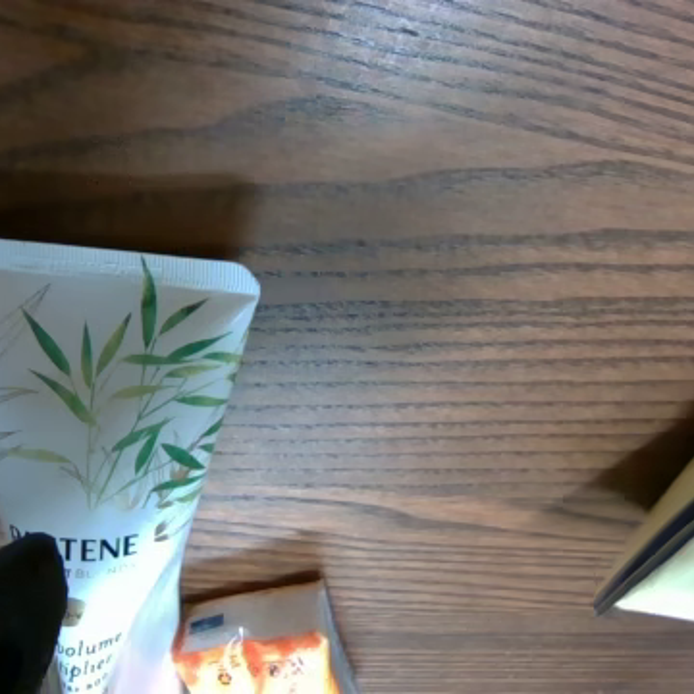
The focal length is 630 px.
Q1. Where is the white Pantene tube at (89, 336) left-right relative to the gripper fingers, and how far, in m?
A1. left 0.065m

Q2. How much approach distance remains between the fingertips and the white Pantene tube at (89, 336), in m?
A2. roughly 0.057m

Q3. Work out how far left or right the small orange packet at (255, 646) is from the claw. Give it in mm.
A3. left 40mm

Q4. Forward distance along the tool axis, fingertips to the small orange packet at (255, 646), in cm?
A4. roughly 6.9cm

